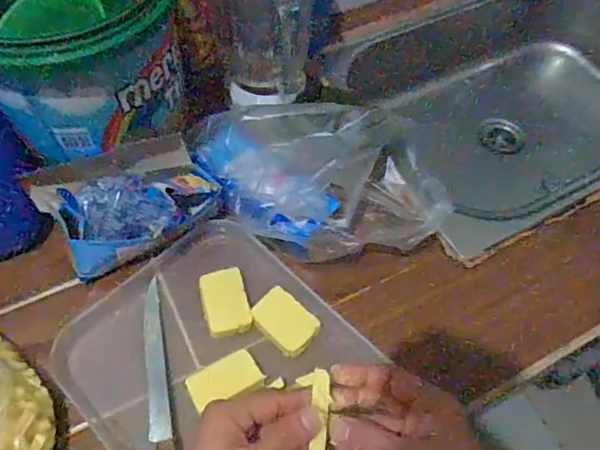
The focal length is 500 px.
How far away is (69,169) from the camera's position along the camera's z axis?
51.3 centimetres

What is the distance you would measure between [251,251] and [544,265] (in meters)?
0.325

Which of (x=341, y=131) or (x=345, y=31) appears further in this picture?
(x=345, y=31)

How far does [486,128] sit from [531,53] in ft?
0.680

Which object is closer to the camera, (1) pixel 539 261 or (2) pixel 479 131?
(1) pixel 539 261

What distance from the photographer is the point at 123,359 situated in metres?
0.513

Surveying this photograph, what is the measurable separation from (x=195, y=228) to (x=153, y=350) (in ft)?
0.452

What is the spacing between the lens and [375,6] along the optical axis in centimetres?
80.7

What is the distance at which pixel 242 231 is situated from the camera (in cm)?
56.6

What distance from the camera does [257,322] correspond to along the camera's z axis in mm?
521

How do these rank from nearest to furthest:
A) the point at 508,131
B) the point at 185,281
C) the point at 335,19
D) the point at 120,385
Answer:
1. the point at 120,385
2. the point at 185,281
3. the point at 335,19
4. the point at 508,131

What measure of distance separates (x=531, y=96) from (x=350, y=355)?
736mm

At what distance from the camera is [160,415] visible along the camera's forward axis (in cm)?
46.6

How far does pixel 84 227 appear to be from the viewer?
0.511 meters

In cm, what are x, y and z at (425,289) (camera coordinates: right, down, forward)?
(14.3, 7.3, 57.2)

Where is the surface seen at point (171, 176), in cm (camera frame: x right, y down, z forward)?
(-14.3, -5.4, 55.2)

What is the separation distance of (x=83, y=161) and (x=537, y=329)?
19.73 inches

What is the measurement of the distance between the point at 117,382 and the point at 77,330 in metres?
0.067

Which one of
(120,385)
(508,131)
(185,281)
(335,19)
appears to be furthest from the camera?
(508,131)

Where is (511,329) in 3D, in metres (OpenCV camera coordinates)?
(0.225, 0.110, 0.532)

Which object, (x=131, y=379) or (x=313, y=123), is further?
(x=313, y=123)

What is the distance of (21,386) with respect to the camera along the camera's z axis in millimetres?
448

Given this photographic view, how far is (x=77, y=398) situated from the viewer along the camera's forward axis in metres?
0.488
